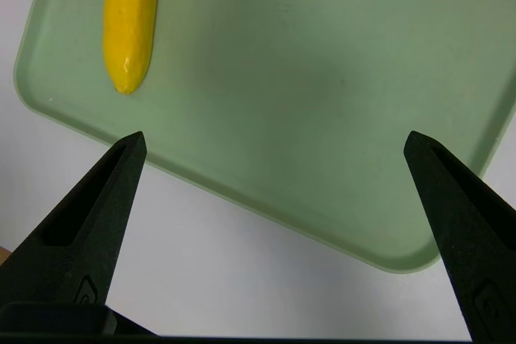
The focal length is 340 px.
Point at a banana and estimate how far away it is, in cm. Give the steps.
Position in the image: (129, 23)
Edges: (103, 24), (154, 31)
Size in the image = √((154 − 103)² + (31 − 24)²) = 51 px
Real size ≈ 3.8 cm
Depth = focal length × real size ÷ size in the image = 340 × 3.8 ÷ 51 = 25.3 cm
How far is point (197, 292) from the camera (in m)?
0.286
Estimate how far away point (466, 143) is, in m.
0.234
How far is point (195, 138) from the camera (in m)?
0.278
